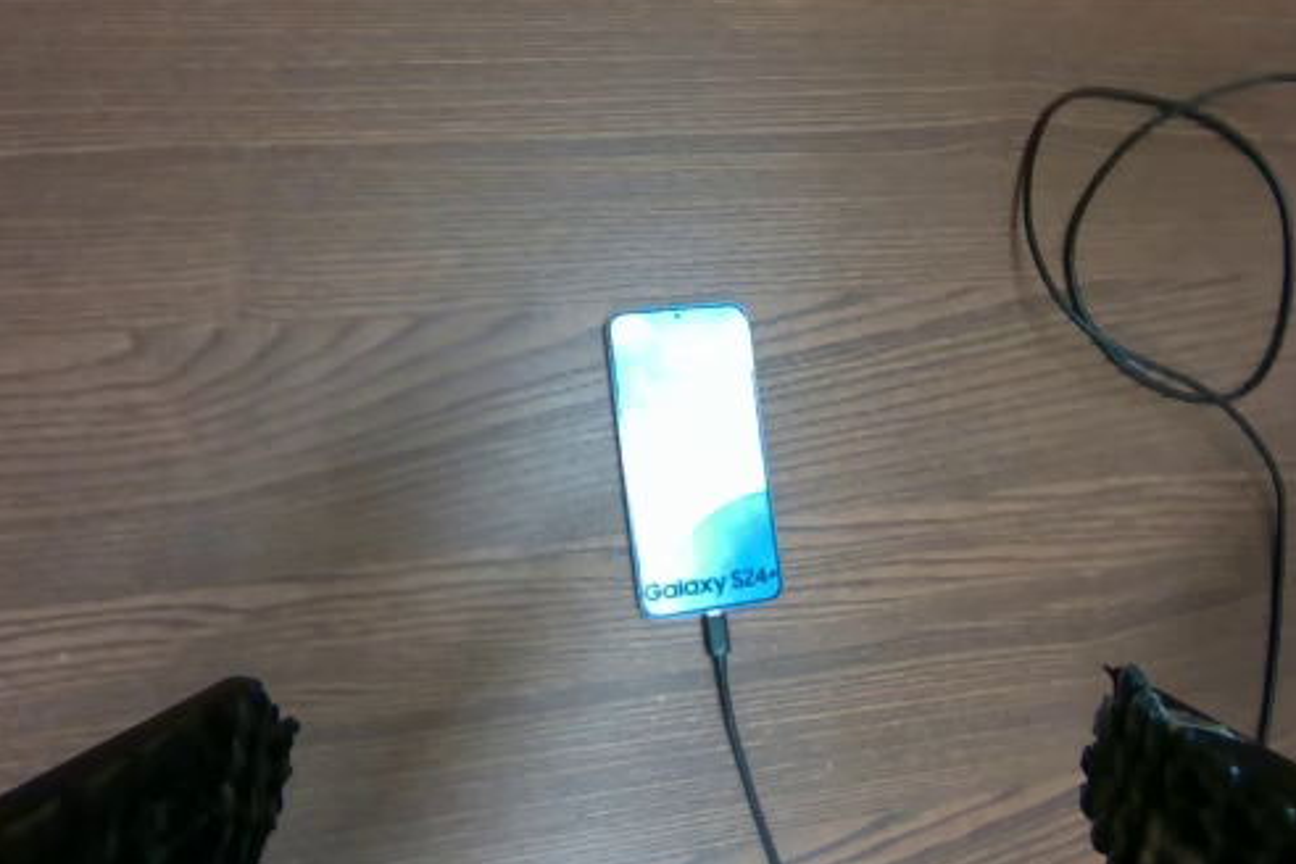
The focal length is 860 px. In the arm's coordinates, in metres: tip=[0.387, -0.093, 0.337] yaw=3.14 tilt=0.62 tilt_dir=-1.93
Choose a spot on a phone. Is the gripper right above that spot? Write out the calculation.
Phone: pixel (683, 375)
Where the gripper would land: (523, 570)
Error right in the image ≈ 0.078 m
Error up in the image ≈ 0.100 m
Image right, in the arm's axes = (cos(yaw), sin(yaw)) = (cos(3.14), sin(3.14)) = (-1.000, 0.002)
Image up, in the arm's axes = (-sin(yaw), cos(yaw)) = (-0.002, -1.000)
Move = error right × image right + error up × image up = 0.078 × (-1.000, 0.002) + 0.100 × (-0.002, -1.000) = (-0.078, -0.100) m
New position = tip + move = (0.387, -0.093) + (-0.078, -0.100) = (0.309, -0.193) m
Distance to move = √((-0.078)² + (-0.100)²) = 0.127 m
Lined up (within 0.02 m)? 0.127 ≥ 0.02, so no
